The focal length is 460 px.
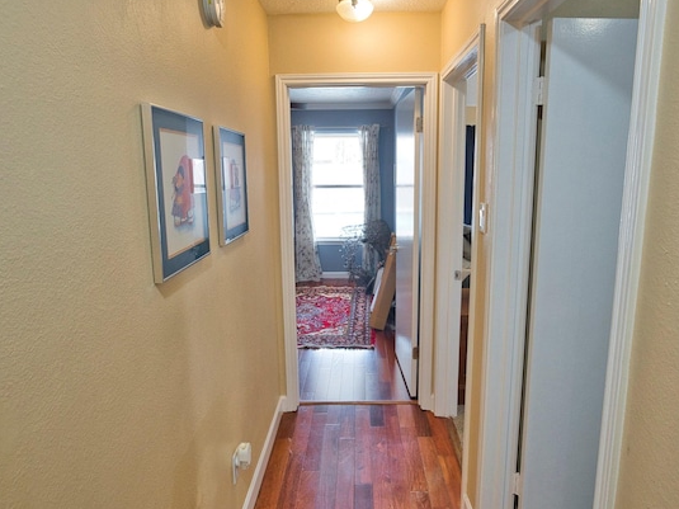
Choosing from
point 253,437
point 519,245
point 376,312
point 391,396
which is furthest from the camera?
point 376,312

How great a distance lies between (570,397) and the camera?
1607mm

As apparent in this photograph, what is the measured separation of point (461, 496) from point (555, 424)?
757mm

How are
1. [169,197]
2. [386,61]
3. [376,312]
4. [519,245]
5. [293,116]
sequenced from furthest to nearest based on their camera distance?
[293,116], [376,312], [386,61], [519,245], [169,197]

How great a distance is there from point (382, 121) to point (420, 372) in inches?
156

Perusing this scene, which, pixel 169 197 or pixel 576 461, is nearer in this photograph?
pixel 169 197

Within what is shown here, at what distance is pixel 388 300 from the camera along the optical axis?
432cm

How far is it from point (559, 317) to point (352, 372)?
217 cm

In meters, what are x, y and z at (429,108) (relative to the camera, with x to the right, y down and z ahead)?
(0.52, -0.83, 2.60)

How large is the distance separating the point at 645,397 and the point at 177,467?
3.73 feet

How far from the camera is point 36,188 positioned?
725mm

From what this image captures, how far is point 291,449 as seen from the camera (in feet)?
8.44

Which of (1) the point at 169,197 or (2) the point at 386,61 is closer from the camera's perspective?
(1) the point at 169,197

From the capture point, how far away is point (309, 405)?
3.06m

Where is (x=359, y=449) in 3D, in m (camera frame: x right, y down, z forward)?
(0.12, 1.09, 2.55)

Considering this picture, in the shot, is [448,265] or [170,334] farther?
[448,265]

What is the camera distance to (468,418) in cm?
197

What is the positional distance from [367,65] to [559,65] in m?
1.36

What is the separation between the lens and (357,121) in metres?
6.02

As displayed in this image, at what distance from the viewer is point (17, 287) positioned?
68 cm

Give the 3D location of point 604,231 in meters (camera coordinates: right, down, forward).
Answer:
(0.89, -0.08, 1.50)

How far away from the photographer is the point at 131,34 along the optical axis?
104cm

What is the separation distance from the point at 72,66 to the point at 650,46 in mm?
980
